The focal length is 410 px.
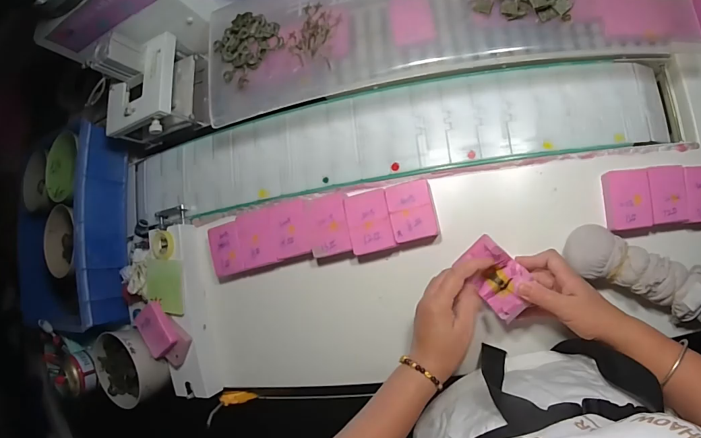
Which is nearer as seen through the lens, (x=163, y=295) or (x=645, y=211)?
(x=645, y=211)

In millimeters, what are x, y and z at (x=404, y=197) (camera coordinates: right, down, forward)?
(63, -25, 489)

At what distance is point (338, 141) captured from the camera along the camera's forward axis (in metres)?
0.544

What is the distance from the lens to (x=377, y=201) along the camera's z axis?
49.7 centimetres

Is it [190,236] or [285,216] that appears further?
[190,236]

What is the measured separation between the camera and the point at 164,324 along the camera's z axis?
540 millimetres

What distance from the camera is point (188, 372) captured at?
1.894ft

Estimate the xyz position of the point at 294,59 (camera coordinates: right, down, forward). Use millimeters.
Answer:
(-75, -189, 469)

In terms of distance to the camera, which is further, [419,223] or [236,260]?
[236,260]

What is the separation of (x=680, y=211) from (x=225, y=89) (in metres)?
0.593

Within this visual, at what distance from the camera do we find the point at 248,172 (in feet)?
1.923

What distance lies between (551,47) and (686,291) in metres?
0.367

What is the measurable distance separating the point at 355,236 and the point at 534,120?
0.265 m

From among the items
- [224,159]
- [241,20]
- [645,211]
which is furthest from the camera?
[224,159]

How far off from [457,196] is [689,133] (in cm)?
35.3

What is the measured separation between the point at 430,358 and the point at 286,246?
0.236 m

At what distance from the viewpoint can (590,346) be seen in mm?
364

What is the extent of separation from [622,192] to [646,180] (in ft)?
0.126

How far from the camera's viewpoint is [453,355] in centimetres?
39.6

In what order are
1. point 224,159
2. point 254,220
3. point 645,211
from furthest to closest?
point 224,159
point 254,220
point 645,211

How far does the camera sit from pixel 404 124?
1.697 feet

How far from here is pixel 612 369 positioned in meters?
0.319

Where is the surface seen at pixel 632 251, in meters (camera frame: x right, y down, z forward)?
(0.315, 0.035, 0.386)
